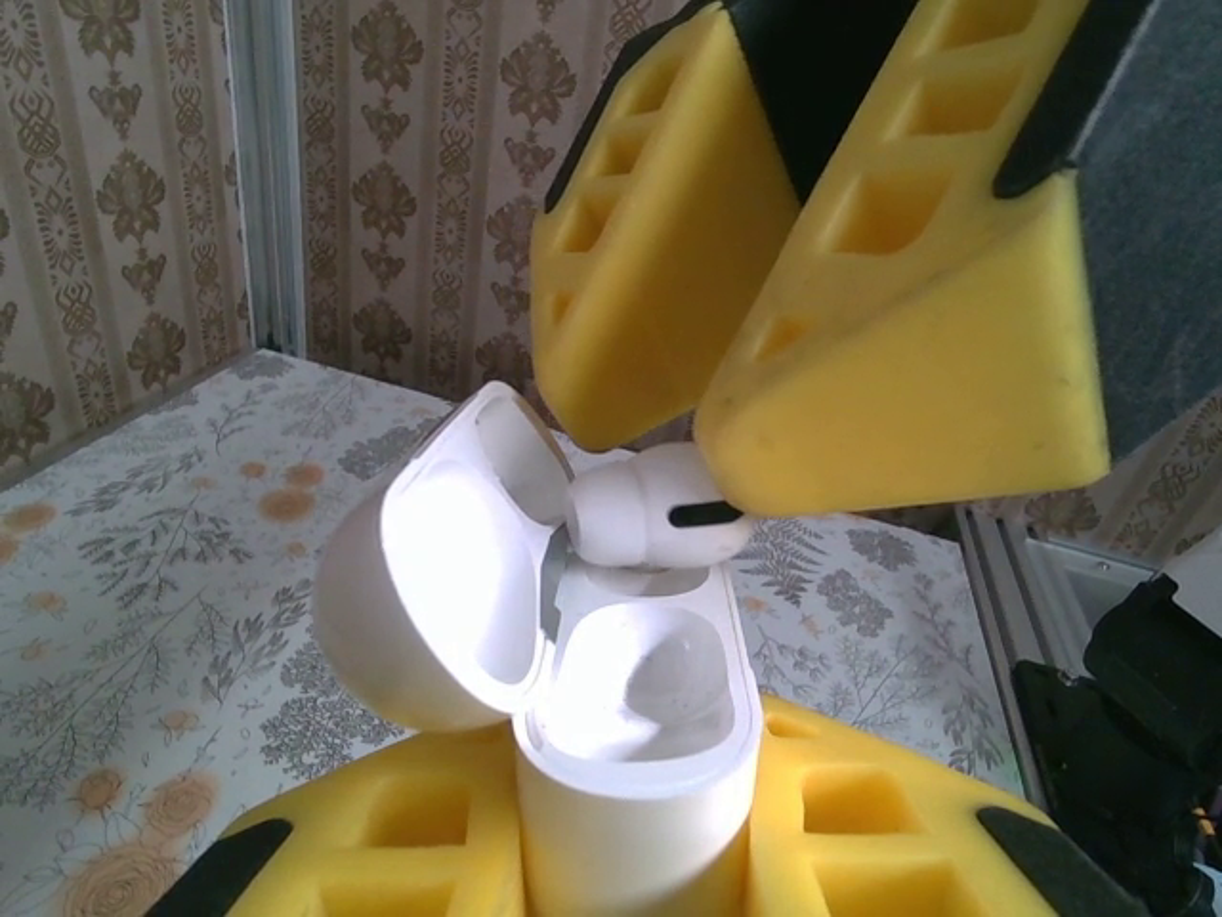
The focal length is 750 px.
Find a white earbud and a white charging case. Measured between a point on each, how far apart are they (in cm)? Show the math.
White earbud: pixel (642, 511), depth ~ 8.4 cm
White charging case: pixel (621, 679), depth ~ 7.1 cm
Offset in the image plane ~ 1.5 cm
Depth offset = 8.4 - 7.1 = 1.3 cm
Straight-line distance = sqrt(offset in the image plane**2 + depth offset**2) = sqrt(1.5**2 + 1.3**2) = 2.0 cm
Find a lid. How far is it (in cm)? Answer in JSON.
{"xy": [430, 591], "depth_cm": 5.7}
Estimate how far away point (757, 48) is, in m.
0.108
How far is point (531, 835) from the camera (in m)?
0.061
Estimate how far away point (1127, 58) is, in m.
0.058
